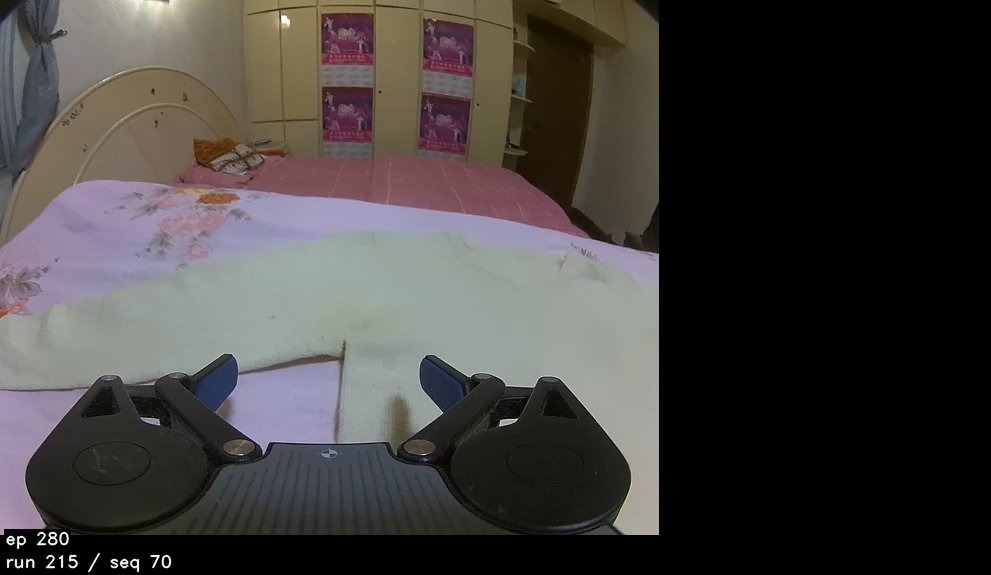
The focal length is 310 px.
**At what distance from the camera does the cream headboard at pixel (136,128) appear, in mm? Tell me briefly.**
Roughly 1047 mm.

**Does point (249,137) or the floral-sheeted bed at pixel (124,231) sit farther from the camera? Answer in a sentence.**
Point (249,137) lies farther out.

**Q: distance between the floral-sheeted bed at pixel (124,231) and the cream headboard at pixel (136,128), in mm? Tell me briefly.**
About 1123 mm, straight-line.

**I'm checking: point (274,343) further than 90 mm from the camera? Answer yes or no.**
Yes.

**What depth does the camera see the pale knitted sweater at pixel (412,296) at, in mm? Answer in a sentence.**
The camera is 257 mm from the pale knitted sweater at pixel (412,296).

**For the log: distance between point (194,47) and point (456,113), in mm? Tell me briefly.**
approx 1910 mm

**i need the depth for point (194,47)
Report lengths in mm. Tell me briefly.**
Close to 1208 mm.

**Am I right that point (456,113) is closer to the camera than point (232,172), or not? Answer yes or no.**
No.

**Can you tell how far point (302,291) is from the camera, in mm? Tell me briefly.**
Around 258 mm.

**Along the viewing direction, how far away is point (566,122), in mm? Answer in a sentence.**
I'd say 2104 mm.

